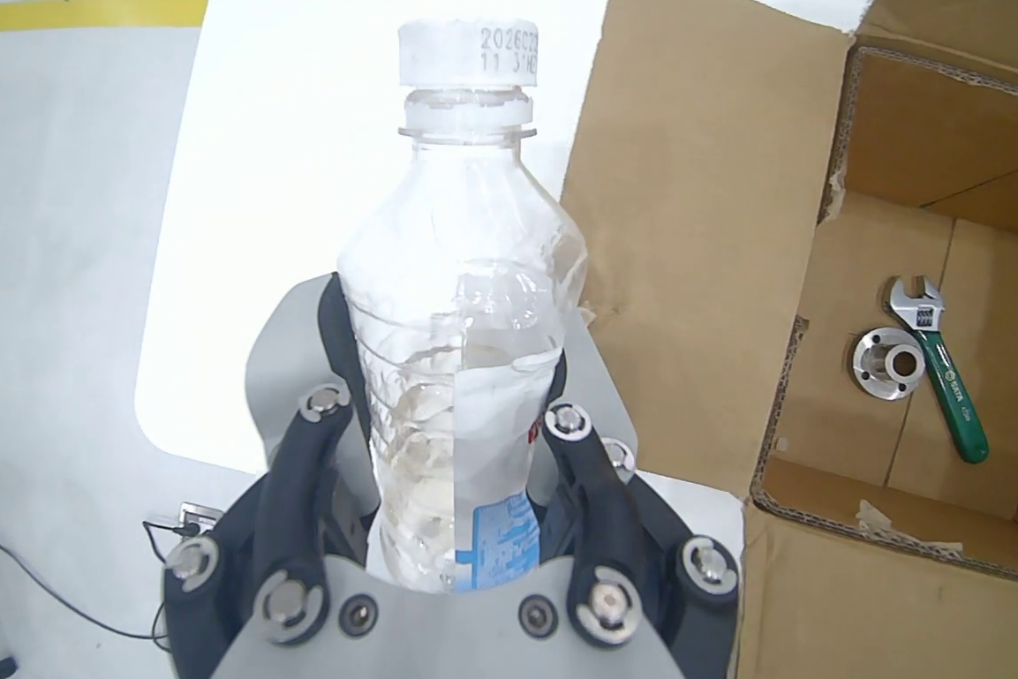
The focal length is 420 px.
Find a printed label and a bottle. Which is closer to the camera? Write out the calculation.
Printed label: at (505, 529), depth ~ 12.4 cm
Bottle: at (465, 274), depth ~ 8.7 cm
Comparison: 8.7 < 12.4
Closer: bottle
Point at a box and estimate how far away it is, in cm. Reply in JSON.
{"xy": [760, 163], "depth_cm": 19.6}
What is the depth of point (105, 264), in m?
1.073
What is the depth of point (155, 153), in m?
1.066
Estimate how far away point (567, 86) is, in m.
0.358
